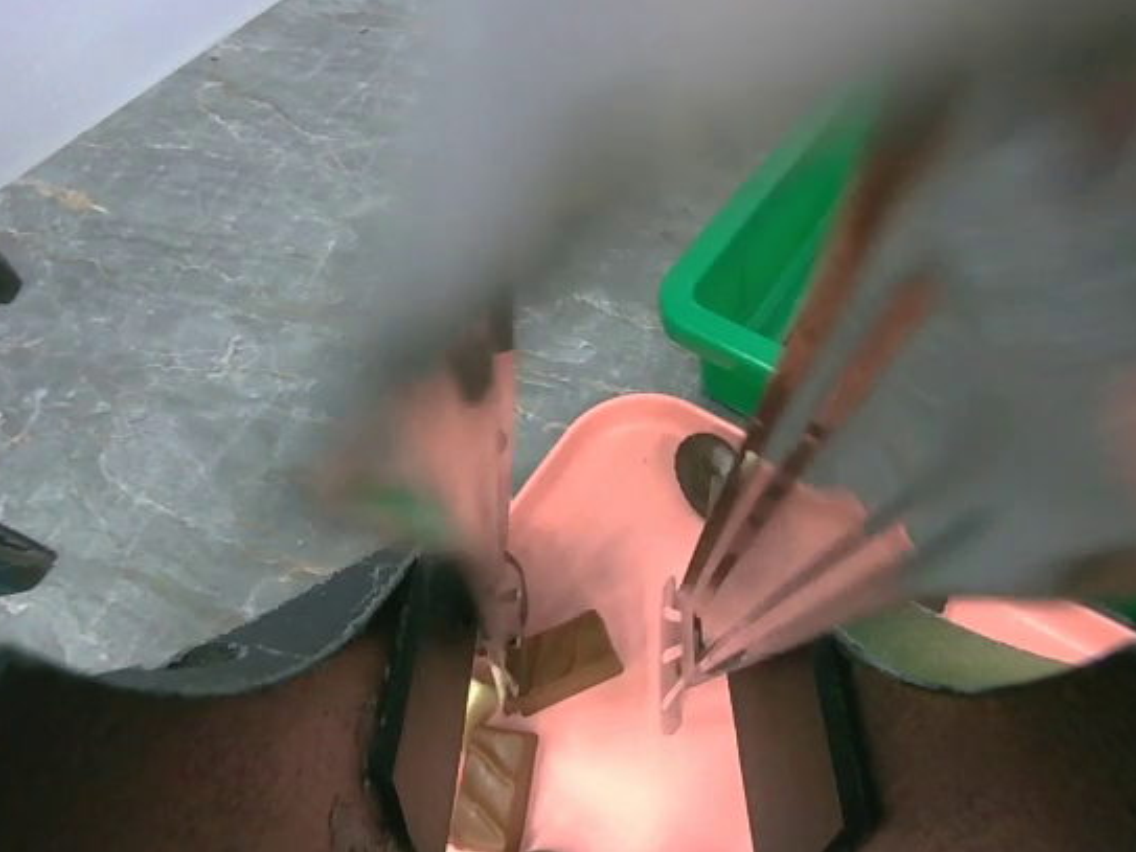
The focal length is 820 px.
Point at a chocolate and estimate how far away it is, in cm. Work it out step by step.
Pixel: (563, 660)
Opposite edges: (515, 681), (609, 641)
Apparent size = √((609 - 515)² + (681 - 641)²) = 102 px
Actual size ≈ 3.2 cm
Distance from the camera = focal length · actual size / apparent size = 820 · 3.2 / 102 = 25.7 cm
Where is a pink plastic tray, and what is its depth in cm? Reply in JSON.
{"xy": [634, 800], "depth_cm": 24.7}
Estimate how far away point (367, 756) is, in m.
0.076
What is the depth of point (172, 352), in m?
0.362
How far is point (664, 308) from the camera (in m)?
0.274
